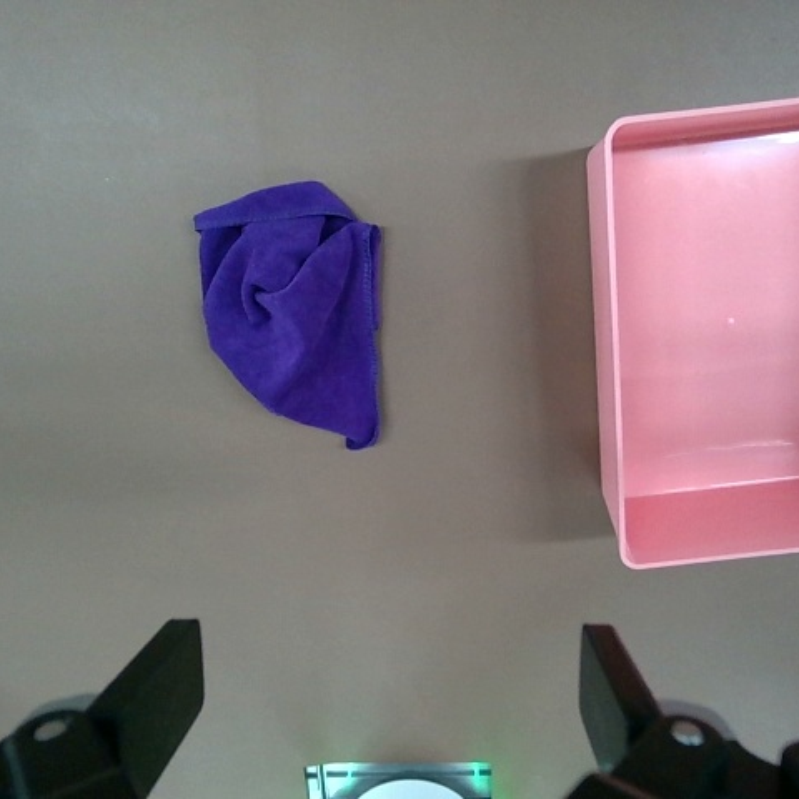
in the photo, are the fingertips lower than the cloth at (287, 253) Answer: Yes.
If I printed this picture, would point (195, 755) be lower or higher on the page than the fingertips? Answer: Point (195, 755) is lower in the picture.
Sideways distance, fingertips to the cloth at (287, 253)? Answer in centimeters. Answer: 10.1 centimeters left.
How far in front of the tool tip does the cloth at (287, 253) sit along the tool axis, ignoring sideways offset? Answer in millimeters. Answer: Around 337 millimeters to go.
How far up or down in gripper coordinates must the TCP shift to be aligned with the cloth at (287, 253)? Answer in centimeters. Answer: Go 13.3 centimeters up.
